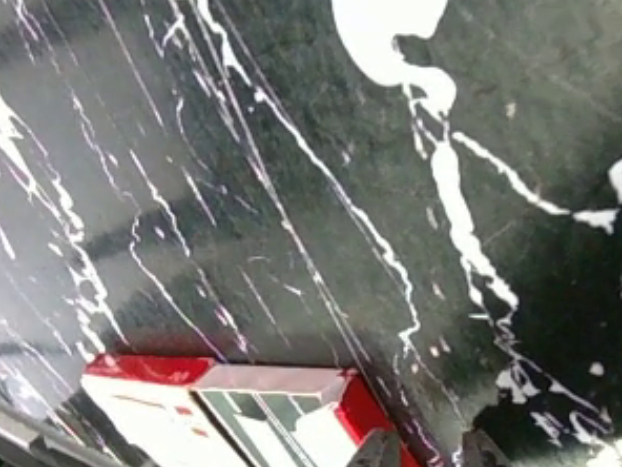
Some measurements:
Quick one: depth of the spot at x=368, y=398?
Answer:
Close to 15.7cm.
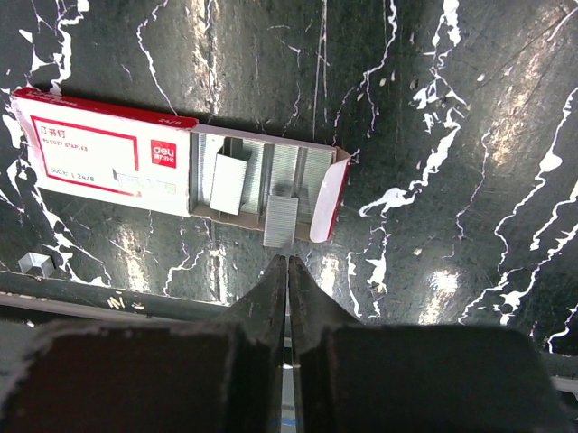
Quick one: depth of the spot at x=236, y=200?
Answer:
Close to 14.4cm.
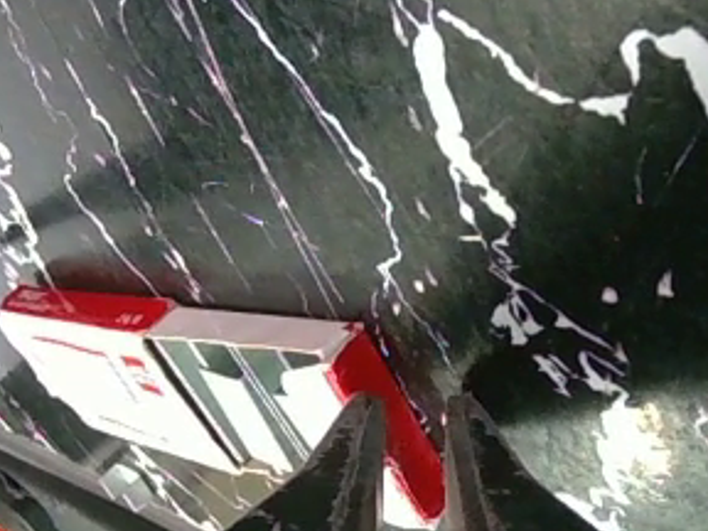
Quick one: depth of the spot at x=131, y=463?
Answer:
Close to 29.5cm.
